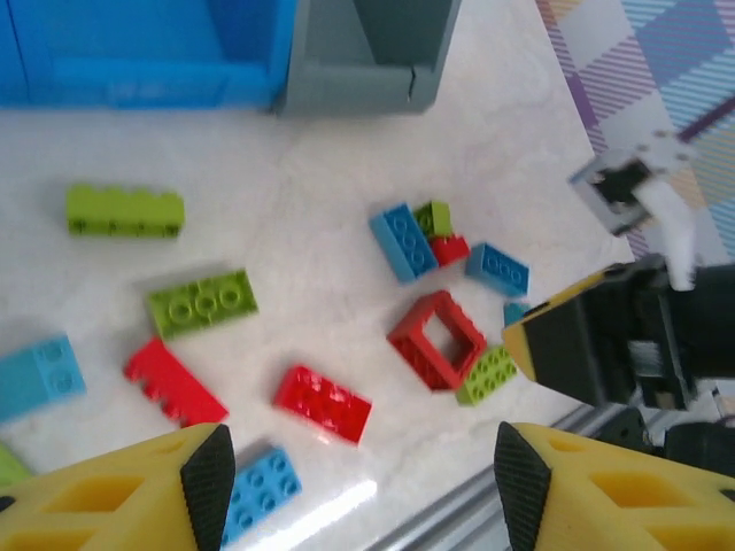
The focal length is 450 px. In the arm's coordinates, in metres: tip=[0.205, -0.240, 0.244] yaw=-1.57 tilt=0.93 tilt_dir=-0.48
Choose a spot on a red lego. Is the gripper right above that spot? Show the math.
Red lego: pixel (190, 404)
Where the gripper would land: (168, 441)
Gap right in the image ≈ 0.004 m
Gap up in the image ≈ 0.020 m
Image right, in the arm's axes = (cos(yaw), sin(yaw)) = (cos(-1.57), sin(-1.57)) = (0.001, -1.000)
Image up, in the arm's axes = (-sin(yaw), cos(yaw)) = (1.000, 0.001)
Move = gap right * image right + gap up * image up = 0.004 * (0.001, -1.000) + 0.020 * (1.000, 0.001) = (0.020, -0.004) m
New position = tip + move = (0.205, -0.240) + (0.020, -0.004) = (0.225, -0.244) m
Length of the move = sqrt(0.020^2 + (-0.004)^2) = 0.02040 m
Lined up (within 0.02 m)? 0.02040 >= 0.02, so no
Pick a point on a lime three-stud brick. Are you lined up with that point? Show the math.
Lime three-stud brick: pixel (198, 304)
Where the gripper would land: (168, 441)
Gap right in the image ≈ 0.004 m
Gap up in the image ≈ 0.082 m
Image right, in the arm's axes = (cos(yaw), sin(yaw)) = (cos(-1.57), sin(-1.57)) = (0.001, -1.000)
Image up, in the arm's axes = (-sin(yaw), cos(yaw)) = (1.000, 0.001)
Move = gap right * image right + gap up * image up = 0.004 * (0.001, -1.000) + 0.082 * (1.000, 0.001) = (0.082, -0.004) m
New position = tip + move = (0.205, -0.240) + (0.082, -0.004) = (0.287, -0.244) m
Length of the move = sqrt(0.082^2 + (-0.004)^2) = 0.082 m
Lined up (within 0.02 m)? 0.082 >= 0.02, so no
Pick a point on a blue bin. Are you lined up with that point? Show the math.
Blue bin: pixel (121, 68)
Where the gripper would land: (168, 441)
Gap right in the image ≈ -0.064 m
Gap up in the image ≈ 0.205 m
Image right, in the arm's axes = (cos(yaw), sin(yaw)) = (cos(-1.57), sin(-1.57)) = (0.001, -1.000)
Image up, in the arm's axes = (-sin(yaw), cos(yaw)) = (1.000, 0.001)
Move = gap right * image right + gap up * image up = -0.064 * (0.001, -1.000) + 0.205 * (1.000, 0.001) = (0.205, 0.064) m
New position = tip + move = (0.205, -0.240) + (0.205, 0.064) = (0.410, -0.176) m
Length of the move = sqrt(0.205^2 + 0.064^2) = 0.215 m
Lined up (within 0.02 m)? 0.215 >= 0.02, so no
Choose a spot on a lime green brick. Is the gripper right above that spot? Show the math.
Lime green brick: pixel (494, 370)
Where the gripper would land: (168, 441)
Gap right in the image ≈ 0.261 m
Gap up in the image ≈ 0.058 m
Image right, in the arm's axes = (cos(yaw), sin(yaw)) = (cos(-1.57), sin(-1.57)) = (0.001, -1.000)
Image up, in the arm's axes = (-sin(yaw), cos(yaw)) = (1.000, 0.001)
Move = gap right * image right + gap up * image up = 0.261 * (0.001, -1.000) + 0.058 * (1.000, 0.001) = (0.058, -0.261) m
New position = tip + move = (0.205, -0.240) + (0.058, -0.261) = (0.263, -0.501) m
Length of the move = sqrt(0.058^2 + (-0.261)^2) = 0.267 m
Lined up (within 0.02 m)? 0.267 >= 0.02, so no
